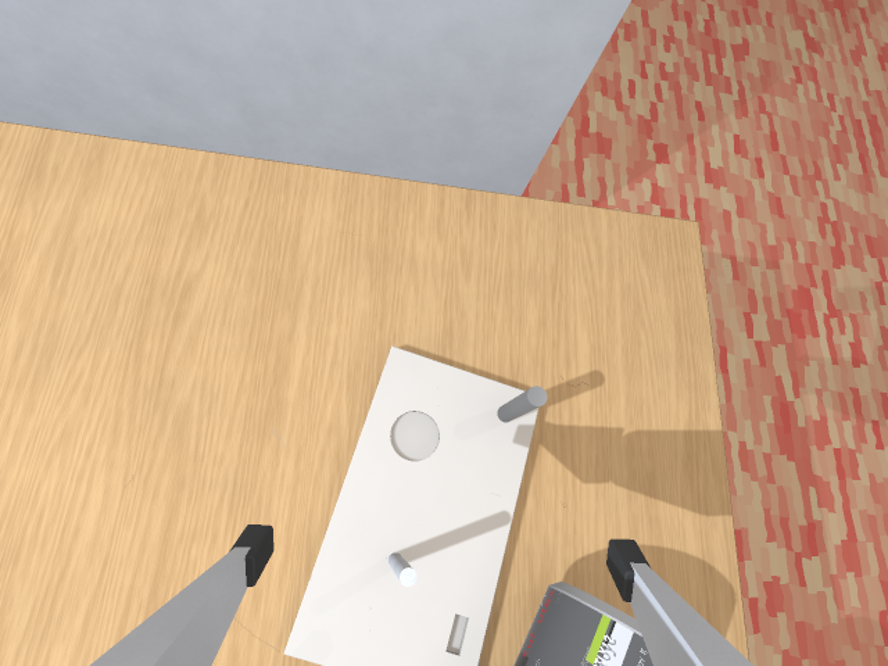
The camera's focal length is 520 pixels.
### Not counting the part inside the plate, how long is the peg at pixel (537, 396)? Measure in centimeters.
About 5 centimeters.

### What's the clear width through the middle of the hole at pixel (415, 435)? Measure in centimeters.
About 3 centimeters.

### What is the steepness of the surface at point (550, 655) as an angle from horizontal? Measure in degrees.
About 65°.

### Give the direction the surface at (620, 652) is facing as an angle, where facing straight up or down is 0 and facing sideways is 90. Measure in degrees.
About 25°.

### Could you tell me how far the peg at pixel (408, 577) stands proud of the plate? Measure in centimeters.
About 6 centimeters.

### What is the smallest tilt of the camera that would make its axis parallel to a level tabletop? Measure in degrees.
About 70°.

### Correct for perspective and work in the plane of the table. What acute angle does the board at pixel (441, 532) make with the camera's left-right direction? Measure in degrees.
About 73°.

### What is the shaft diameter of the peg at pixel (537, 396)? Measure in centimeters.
About 1 centimeter.

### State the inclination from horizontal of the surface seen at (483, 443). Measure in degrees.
About 0°.

